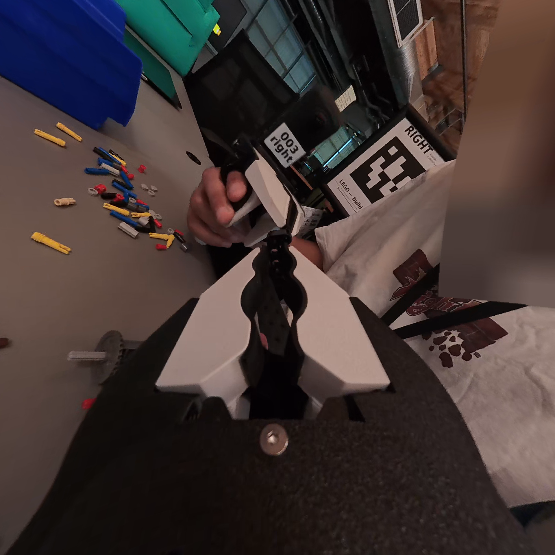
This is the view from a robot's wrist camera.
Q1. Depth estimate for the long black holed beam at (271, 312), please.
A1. 29.4 cm.

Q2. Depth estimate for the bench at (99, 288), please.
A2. 17.1 cm.

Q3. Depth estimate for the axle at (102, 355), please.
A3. 13.2 cm.

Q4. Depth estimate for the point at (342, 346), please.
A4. 7.6 cm.

